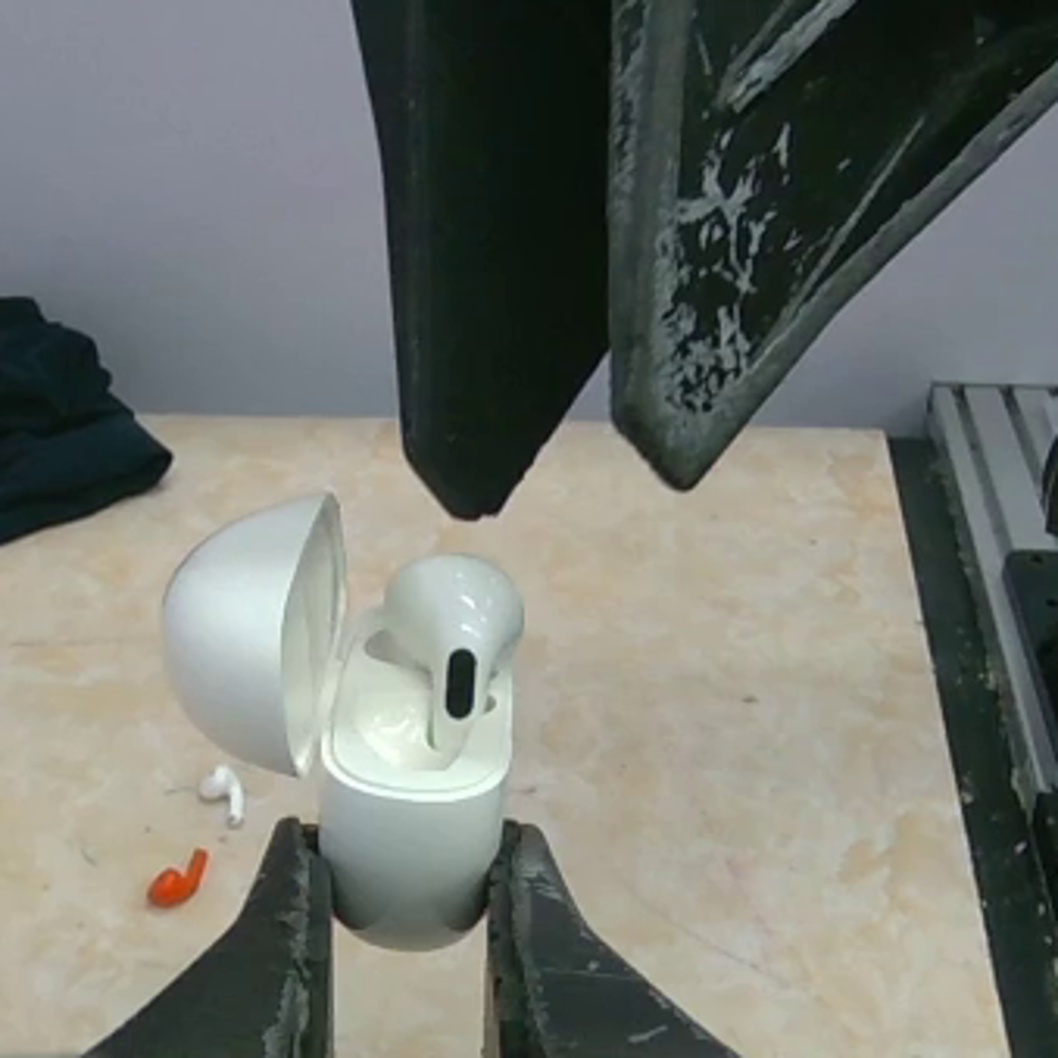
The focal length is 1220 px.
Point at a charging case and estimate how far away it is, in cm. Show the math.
Pixel: (291, 681)
Edge pixels: (227, 528), (486, 879)
Size in pixels = sqrt((486 - 227)^2 + (879 - 528)^2) = 436 px
Real size ≈ 4.6 cm
Depth = focal length * real size / size in pixels = 1220 * 4.6 / 436 = 12.9 cm
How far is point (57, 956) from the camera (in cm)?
47.8
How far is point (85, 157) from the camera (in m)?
0.81
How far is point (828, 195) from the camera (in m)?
0.12
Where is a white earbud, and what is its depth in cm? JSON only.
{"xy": [450, 603], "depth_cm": 13.2}
